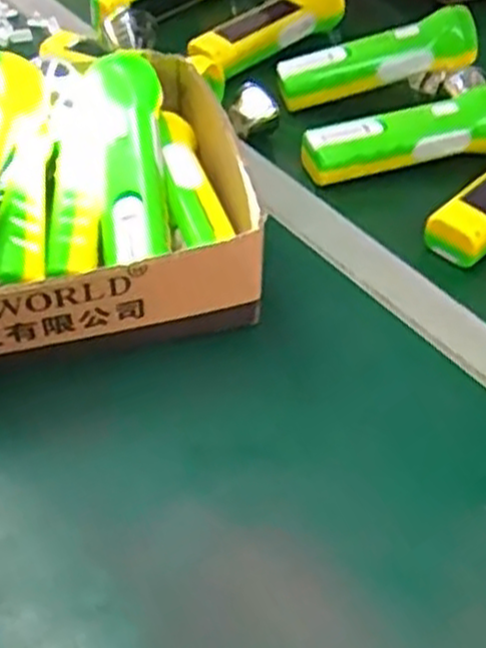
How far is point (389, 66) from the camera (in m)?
0.67
